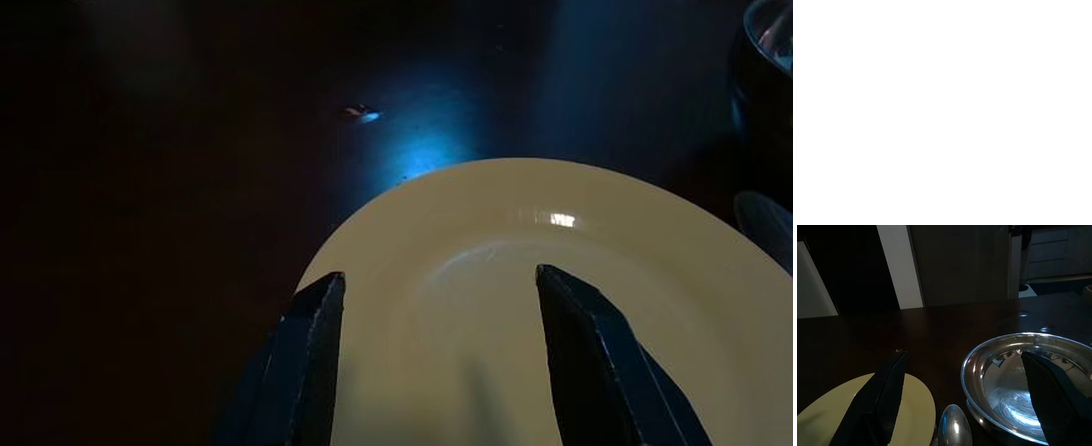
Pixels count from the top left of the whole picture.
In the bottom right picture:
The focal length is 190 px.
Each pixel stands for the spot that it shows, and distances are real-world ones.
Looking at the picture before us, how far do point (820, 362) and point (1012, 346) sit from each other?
1.374 ft

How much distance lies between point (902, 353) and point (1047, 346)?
0.699 ft

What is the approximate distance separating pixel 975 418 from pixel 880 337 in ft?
1.150

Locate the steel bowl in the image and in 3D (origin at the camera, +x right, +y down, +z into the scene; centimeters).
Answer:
(1007, 384), at (8.0, 6.5, 23.8)

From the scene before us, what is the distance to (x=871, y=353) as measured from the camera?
1.398ft

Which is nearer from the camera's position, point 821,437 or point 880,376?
point 880,376

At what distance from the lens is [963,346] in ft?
1.278

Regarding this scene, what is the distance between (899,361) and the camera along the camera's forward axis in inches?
3.70

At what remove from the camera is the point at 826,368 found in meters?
0.401

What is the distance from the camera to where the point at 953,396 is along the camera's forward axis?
0.895ft

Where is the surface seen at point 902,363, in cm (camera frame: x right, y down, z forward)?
(-2.2, 1.6, 9.8)

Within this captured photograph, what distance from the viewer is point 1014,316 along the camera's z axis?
470 mm

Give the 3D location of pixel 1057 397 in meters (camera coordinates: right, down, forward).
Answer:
(0.045, 0.026, 0.074)

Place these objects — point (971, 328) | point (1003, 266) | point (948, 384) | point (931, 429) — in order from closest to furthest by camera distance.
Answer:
point (931, 429)
point (948, 384)
point (971, 328)
point (1003, 266)

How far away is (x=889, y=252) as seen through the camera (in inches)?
36.51

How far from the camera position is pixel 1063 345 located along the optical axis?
0.766ft

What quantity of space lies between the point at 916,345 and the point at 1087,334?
0.346 meters

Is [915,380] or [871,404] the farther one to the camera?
[915,380]
